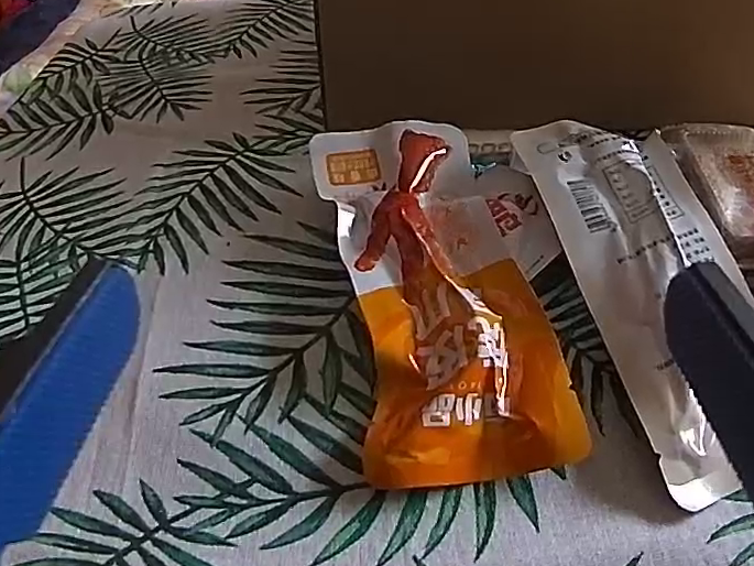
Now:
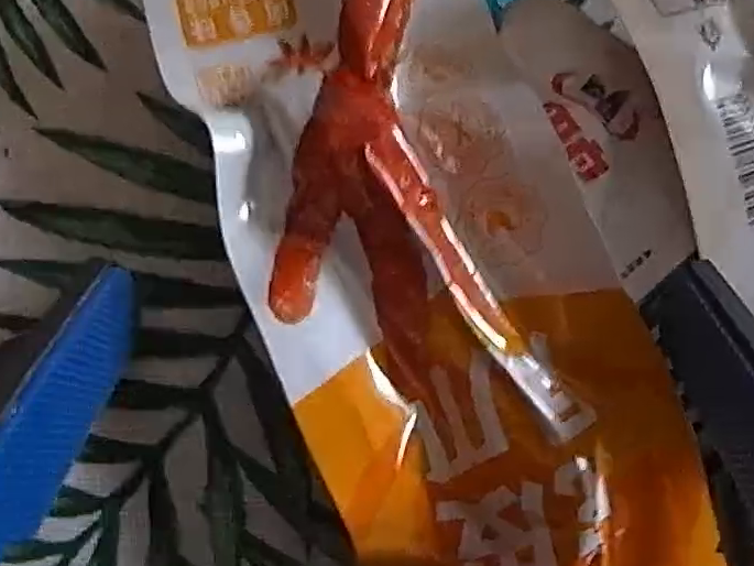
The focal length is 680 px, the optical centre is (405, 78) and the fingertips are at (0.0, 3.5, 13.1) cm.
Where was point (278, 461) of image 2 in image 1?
[358, 353]
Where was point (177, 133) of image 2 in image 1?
[317, 236]
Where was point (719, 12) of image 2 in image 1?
[571, 148]
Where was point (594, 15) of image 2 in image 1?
[518, 168]
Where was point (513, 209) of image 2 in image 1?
[467, 237]
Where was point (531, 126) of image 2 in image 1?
[479, 208]
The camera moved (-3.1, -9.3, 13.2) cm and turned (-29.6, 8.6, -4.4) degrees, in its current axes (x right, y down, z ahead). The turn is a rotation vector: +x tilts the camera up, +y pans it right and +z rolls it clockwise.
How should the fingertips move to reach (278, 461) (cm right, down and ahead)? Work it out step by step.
Same point in image 1: (358, 353)
Lens distortion: large, but it mostly cancels out here
Without the rotation = (358, 353) rotated by (29.6, -8.6, 4.4) degrees = (251, -19)
Disparity in y = -19 - 461 = -480 px
Pixels from centre = -19 - 78 = -97 px
Depth = (focal length * move down - pixels from centre * move ahead) / disparity = (680 * (-9.3) - (-97) * 13.2) / (-480) = (-6324 - (-1280.4)) / (-480) = -5043.6 / (-480) = 10.5 cm
Right of the camera: about -2.3 cm
Down from the camera: about 6.8 cm
Offset = (right, down, depth) - fingertips = (-2.3, 6.8, 10.5) - (0.0, 3.5, 13.1) = (-2.3, 3.3, -2.6) cm
Between the fingers? no
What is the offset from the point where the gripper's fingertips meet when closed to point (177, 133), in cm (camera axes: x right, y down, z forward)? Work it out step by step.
Same point in image 1: (317, 236)
Lens distortion: small
Without the rotation = (317, 236) rotated by (29.6, -8.6, 4.4) degrees = (207, -137)
Disparity in y = -137 - 133 = -270 px
Pixels from centre = -137 - 78 = -215 px
Depth = (focal length * move down - pixels from centre * move ahead) / disparity = (680 * (-9.3) - (-215) * 13.2) / (-270) = (-6324 - (-2838)) / (-270) = -3486 / (-270) = 12.9 cm
Right of the camera: about -4.5 cm
Down from the camera: about 1.1 cm
Offset = (right, down, depth) - fingertips = (-4.5, 1.1, 12.9) - (0.0, 3.5, 13.1) = (-4.5, -2.4, -0.2) cm
Between the fingers? no
